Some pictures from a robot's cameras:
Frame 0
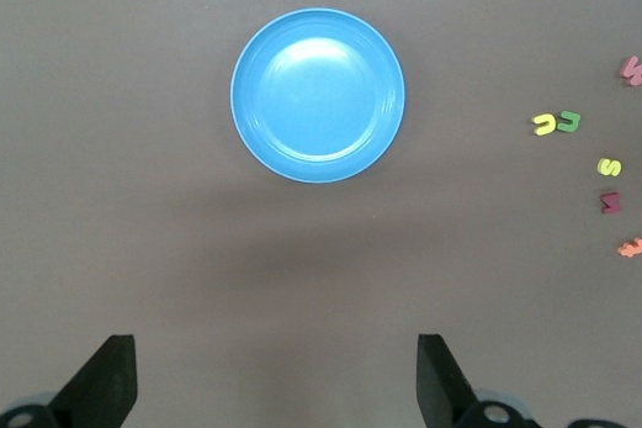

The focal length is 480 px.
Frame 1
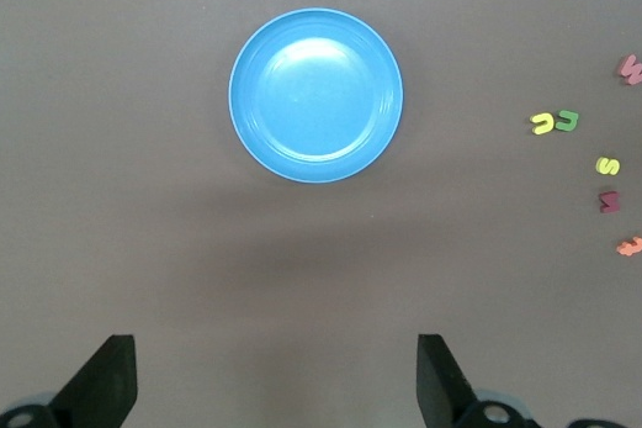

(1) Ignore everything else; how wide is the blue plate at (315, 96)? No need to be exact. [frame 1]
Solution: Close to 8 inches.
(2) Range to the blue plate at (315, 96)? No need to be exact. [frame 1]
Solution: It's 22 inches away.
